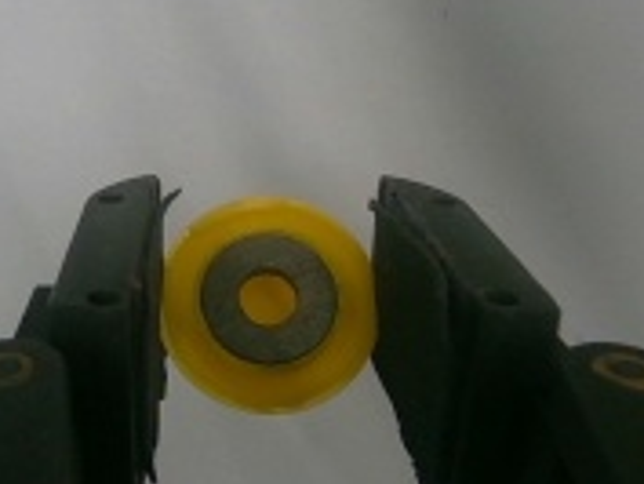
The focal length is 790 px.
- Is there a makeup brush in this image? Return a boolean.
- False
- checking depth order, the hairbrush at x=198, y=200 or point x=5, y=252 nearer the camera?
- I don't see any hairbrush in this image.
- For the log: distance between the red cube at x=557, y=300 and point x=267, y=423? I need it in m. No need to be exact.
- I can't tell, because I don't see any red cube.
- Find the wheel. Give the pixel, then the depth in m.
- x=271, y=303, 0.09 metres
